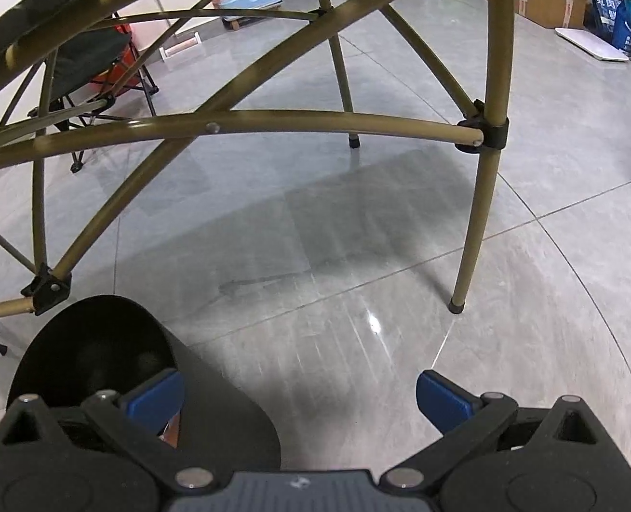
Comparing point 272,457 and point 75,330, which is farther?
point 272,457

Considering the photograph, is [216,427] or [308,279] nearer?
[216,427]

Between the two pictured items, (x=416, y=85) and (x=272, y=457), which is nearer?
(x=272, y=457)

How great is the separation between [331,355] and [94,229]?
1.197 ft

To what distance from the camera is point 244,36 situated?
1388 millimetres

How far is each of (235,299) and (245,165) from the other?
0.34m

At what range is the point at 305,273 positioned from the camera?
0.58 metres

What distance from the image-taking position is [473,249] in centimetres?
37.4

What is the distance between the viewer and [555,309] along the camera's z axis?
464mm

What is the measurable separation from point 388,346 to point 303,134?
1.785 feet

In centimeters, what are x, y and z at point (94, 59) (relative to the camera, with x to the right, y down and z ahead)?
(-74.1, -70.1, 92.3)

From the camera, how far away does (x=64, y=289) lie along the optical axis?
0.814ft

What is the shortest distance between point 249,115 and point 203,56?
1.46m

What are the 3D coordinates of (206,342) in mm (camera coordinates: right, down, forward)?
(-175, 136, 542)

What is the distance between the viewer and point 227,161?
2.645 ft

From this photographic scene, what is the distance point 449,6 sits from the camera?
134.2 centimetres

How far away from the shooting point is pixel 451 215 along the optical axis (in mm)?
602

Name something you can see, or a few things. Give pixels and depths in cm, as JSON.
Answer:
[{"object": "folding chair", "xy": [98, 65], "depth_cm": 92.1}, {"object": "bin", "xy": [98, 350], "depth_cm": 31.9}]
